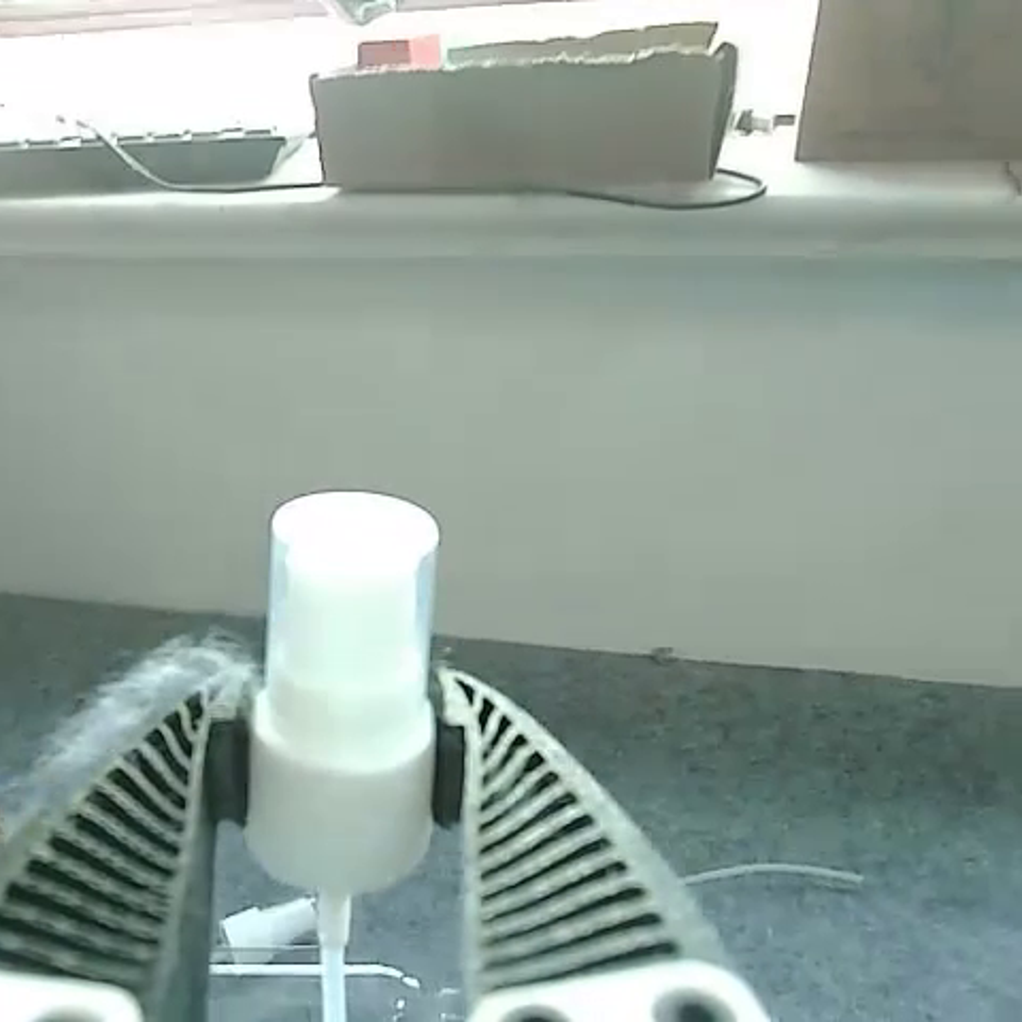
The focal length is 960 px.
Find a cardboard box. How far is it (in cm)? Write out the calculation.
Location: (614, 107)
Edges: (317, 135), (731, 98)
Size in the image = √((731 - 317)² + (135 - 98)²) = 416 px
Actual size ≈ 17.7 cm
Depth = focal length · actual size / size in the image = 960 · 17.7 / 416 = 40.8 cm
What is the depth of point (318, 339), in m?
0.512
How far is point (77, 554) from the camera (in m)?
0.637
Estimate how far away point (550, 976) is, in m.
0.080
